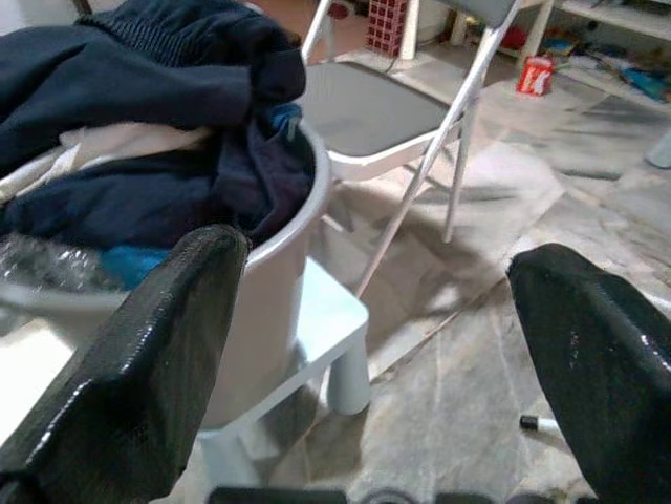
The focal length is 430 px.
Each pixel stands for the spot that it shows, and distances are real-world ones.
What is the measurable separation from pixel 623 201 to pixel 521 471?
39.76 inches

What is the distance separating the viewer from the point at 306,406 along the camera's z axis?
830mm

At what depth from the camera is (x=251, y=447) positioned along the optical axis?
777 millimetres

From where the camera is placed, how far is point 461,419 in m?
0.826

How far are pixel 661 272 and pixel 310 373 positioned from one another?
42.20 inches

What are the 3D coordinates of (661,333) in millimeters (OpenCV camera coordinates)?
(49, 13, 63)

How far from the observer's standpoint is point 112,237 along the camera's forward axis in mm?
285

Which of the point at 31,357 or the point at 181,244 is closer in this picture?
the point at 181,244

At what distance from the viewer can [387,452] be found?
77.8cm

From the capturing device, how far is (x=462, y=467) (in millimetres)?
764

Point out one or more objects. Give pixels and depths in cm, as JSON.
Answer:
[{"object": "basket", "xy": [275, 263], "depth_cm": 33.1}]

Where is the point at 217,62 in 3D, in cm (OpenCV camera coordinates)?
(-11.0, -17.4, 40.2)

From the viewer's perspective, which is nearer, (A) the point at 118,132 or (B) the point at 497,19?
(A) the point at 118,132

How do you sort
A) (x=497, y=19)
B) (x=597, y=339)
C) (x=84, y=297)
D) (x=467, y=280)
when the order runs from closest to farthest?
(x=597, y=339)
(x=84, y=297)
(x=497, y=19)
(x=467, y=280)

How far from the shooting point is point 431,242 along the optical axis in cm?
116.5

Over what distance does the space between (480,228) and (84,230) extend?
1105mm

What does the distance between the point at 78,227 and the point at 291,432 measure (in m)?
0.632

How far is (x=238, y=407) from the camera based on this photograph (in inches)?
19.51
